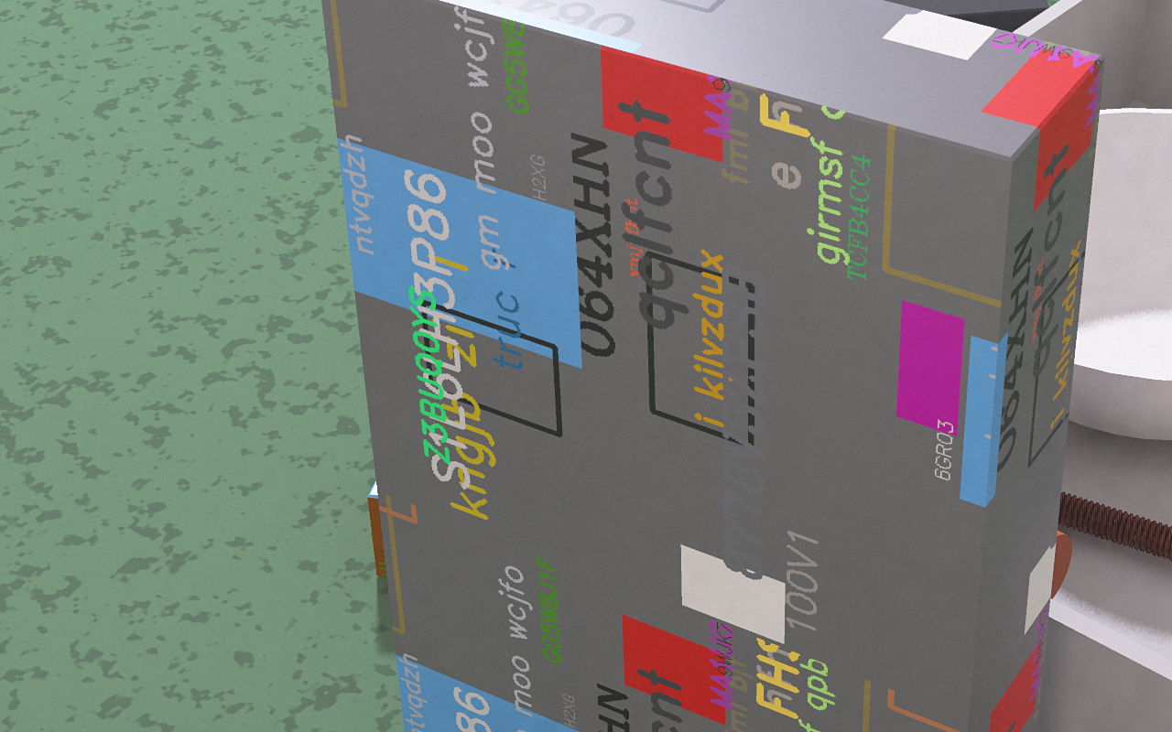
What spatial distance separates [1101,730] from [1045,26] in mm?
369

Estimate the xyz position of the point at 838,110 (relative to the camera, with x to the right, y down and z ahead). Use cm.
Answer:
(5.6, -5.7, 55.6)

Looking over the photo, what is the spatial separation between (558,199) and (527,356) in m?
0.05

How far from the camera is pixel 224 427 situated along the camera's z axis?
93.7 centimetres

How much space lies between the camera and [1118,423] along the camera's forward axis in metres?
0.87

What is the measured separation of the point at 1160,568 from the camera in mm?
850

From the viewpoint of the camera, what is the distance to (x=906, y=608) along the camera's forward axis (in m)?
0.63

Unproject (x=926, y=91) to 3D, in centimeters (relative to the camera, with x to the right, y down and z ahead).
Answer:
(7.7, -6.2, 56.1)

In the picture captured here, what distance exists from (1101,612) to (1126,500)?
0.06 meters

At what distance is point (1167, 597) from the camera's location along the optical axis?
838 millimetres

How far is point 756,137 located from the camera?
572 mm

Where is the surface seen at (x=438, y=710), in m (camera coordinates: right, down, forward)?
(-0.045, 0.106, 0.764)

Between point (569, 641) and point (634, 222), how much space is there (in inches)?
6.08

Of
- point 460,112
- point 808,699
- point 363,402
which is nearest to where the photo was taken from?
point 460,112

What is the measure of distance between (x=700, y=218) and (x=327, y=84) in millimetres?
572

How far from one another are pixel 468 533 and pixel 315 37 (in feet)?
1.70

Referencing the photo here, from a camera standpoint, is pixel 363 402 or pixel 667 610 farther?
pixel 363 402

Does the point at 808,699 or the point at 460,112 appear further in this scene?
the point at 808,699

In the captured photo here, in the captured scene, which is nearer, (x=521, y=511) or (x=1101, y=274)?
(x=521, y=511)

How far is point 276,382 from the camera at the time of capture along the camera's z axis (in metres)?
0.96

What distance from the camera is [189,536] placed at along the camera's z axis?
0.89 metres

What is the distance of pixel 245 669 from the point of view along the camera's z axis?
2.728ft

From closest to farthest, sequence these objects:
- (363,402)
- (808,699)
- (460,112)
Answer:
(460,112)
(808,699)
(363,402)
